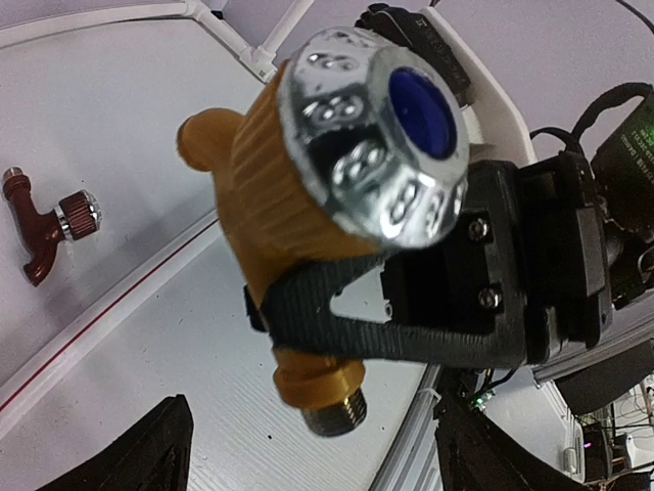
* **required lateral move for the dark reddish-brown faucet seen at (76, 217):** left
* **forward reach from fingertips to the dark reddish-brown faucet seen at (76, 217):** 16 cm
